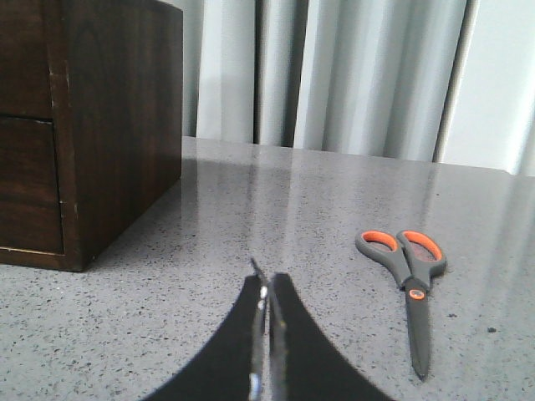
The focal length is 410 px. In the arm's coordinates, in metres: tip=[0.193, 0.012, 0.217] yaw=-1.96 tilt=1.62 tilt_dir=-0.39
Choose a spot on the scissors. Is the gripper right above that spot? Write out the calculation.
Scissors: pixel (415, 292)
Where the gripper would land: below the picture
Offset right in the picture ≈ 0.112 m
Offset up in the picture ≈ 0.168 m
Picture right, in the arm's axes = (cos(yaw), sin(yaw)) = (cos(-1.96), sin(-1.96)) = (-0.379, -0.925)
Picture up, in the arm's axes = (-sin(yaw), cos(yaw)) = (0.925, -0.379)
Move = offset right * picture right + offset up * picture up = 0.112 * (-0.379, -0.925) + 0.168 * (0.925, -0.379) = (0.113, -0.167) m
Target = tip + move = (0.193, 0.012) + (0.113, -0.167) = (0.306, -0.155) m
Distance to move = sqrt(0.113^2 + (-0.167)^2) = 0.202 m
Lined up (within 0.02 m)? 0.202 >= 0.02, so no
